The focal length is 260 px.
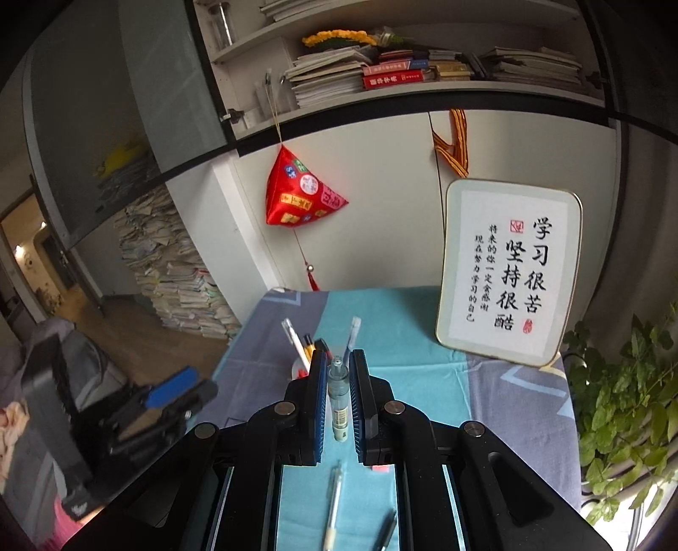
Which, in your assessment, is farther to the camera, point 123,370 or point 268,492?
point 123,370

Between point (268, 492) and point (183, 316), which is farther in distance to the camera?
point (183, 316)

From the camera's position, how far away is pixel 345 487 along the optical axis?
0.794 ft

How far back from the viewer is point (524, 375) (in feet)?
0.918

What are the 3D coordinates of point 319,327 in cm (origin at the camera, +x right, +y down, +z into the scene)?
(-3.2, 6.9, 47.2)

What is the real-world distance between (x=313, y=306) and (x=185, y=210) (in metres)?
0.550

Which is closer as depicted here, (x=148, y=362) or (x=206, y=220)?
(x=206, y=220)

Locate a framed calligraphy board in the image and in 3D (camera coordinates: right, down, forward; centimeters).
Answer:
(508, 271), at (22.2, -2.3, 28.5)

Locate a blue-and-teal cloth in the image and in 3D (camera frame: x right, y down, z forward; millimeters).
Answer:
(423, 381), at (120, 127, 331)

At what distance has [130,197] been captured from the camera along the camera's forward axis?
0.366 m

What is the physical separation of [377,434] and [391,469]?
248 millimetres

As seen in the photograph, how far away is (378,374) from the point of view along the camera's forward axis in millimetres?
362

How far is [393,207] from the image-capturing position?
0.603 m

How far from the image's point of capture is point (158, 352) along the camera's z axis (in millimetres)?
1362

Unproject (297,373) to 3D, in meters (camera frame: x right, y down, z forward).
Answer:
(-0.045, 0.097, 0.288)

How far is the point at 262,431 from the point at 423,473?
0.148 ft

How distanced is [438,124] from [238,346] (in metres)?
0.617

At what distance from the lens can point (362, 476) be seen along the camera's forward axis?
0.250m

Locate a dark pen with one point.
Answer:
[385, 532]

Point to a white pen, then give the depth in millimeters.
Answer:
(333, 504), 226 millimeters

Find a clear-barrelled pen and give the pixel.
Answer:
[337,402]

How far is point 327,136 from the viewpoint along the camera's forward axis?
0.526 meters
